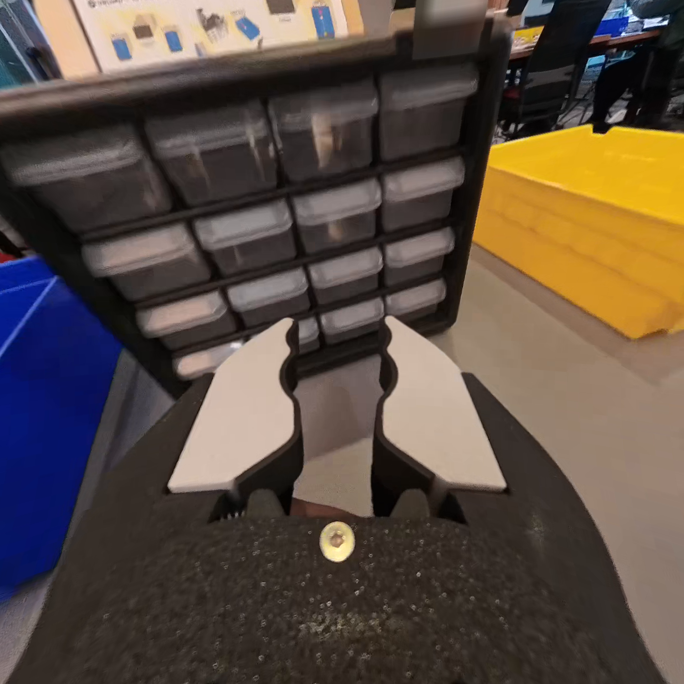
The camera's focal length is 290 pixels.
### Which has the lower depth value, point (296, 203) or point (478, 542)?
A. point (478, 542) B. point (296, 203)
A. point (478, 542)

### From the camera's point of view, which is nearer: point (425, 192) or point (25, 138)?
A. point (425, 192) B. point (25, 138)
B. point (25, 138)

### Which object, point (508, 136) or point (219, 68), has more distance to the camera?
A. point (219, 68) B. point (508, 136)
B. point (508, 136)

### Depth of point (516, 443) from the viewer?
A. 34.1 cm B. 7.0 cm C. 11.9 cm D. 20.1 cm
B. 7.0 cm

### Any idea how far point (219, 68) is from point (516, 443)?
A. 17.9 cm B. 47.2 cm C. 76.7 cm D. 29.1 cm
A. 17.9 cm

